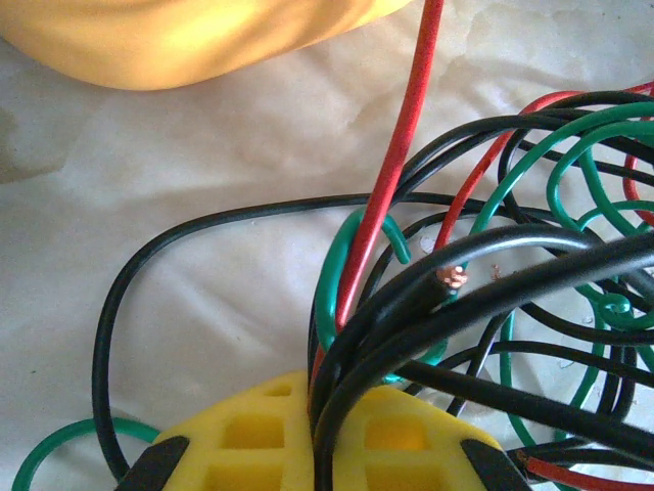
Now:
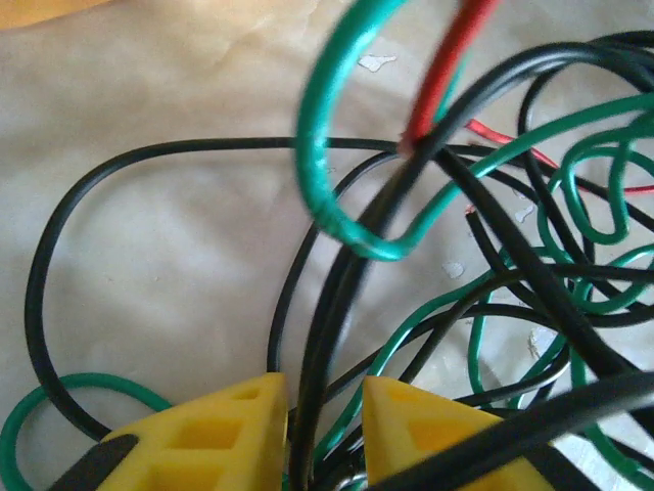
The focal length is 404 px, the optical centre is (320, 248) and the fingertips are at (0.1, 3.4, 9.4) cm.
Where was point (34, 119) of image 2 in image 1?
[180, 173]
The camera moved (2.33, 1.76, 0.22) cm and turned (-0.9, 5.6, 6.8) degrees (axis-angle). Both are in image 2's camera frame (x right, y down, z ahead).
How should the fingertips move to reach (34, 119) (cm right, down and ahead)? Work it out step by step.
Same point in image 1: (180, 173)
Lens distortion: small
Without the rotation = (180, 173) rotated by (0.9, -5.6, -6.8) degrees = (125, 183)
Disparity in x = 125 - 34 = 91 px
Pixels from centre = 125 - 320 = -195 px
Depth = (focal length · move right - pixels from centre · move ahead) / disparity = (404 · 2.33 - (-195) · 0.22) / 91 = (941.32 - (-42.9)) / 91 = 984.22 / 91 = 10.8 cm
Right of the camera ≈ -7.8 cm
Down from the camera ≈ -3.5 cm
Offset = (right, down, depth) - fingertips = (-7.8, -3.5, 10.8) - (0.1, 3.4, 9.4) = (-7.9, -6.9, 1.4) cm
Between the fingers? no
